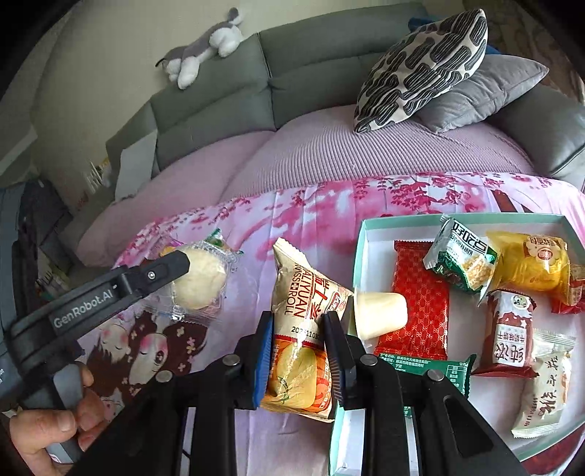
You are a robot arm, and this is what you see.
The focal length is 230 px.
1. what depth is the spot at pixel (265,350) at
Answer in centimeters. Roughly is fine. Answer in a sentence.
The depth of the spot at pixel (265,350) is 9 cm.
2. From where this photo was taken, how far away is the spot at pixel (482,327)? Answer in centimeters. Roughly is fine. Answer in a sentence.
The range from the camera to the spot at pixel (482,327) is 13 cm.
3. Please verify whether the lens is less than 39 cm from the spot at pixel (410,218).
Yes
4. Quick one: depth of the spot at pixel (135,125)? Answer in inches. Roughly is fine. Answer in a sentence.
From the viewpoint of this photo, the spot at pixel (135,125) is 39 in away.
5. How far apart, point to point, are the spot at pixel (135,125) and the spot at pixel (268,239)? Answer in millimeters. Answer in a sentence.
Measured in 3D, the distance from the spot at pixel (135,125) to the spot at pixel (268,239) is 1512 mm.
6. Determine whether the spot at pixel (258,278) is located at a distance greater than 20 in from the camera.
No
